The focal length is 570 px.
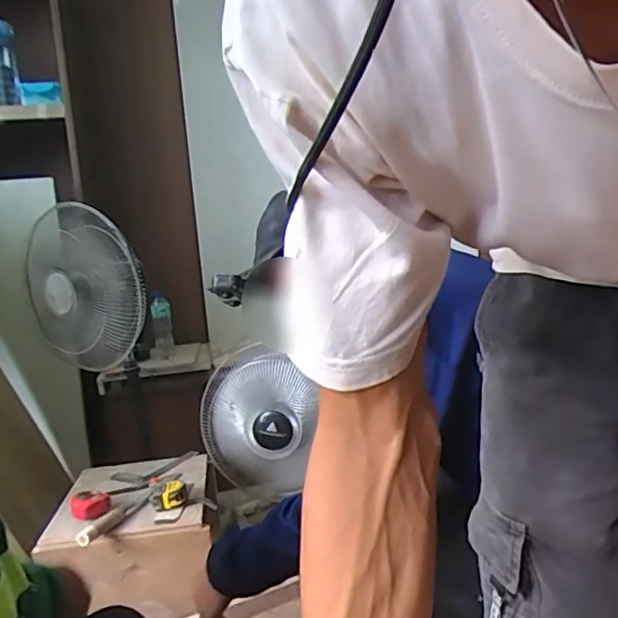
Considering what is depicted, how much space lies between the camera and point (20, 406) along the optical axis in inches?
66.89

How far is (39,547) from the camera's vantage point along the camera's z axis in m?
1.007

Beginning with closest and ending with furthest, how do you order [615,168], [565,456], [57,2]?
[615,168], [565,456], [57,2]

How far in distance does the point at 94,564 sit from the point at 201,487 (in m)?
0.282

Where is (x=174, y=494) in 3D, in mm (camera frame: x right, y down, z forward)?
(-265, 367, 1112)

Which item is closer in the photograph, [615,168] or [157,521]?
[615,168]

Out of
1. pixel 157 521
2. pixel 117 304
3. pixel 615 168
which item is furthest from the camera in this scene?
pixel 117 304

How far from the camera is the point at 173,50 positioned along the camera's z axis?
6.586 ft

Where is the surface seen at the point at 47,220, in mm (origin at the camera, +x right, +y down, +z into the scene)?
(-661, -224, 1419)

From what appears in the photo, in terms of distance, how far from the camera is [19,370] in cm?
172.6

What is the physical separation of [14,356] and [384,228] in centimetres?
171.2

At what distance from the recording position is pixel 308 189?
285mm

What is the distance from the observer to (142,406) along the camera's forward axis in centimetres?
181.4

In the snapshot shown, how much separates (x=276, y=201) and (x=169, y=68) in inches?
51.89

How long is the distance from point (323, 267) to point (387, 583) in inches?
7.04

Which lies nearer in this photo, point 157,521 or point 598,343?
point 598,343

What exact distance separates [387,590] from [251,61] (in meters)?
0.284

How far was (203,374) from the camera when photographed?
6.630 ft

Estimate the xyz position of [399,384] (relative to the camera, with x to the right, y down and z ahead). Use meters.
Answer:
(0.052, 0.044, 0.328)

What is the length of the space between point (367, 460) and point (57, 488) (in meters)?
1.822

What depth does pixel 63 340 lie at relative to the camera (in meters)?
1.374

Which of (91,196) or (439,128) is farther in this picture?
(91,196)

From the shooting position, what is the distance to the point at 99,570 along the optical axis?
1012mm
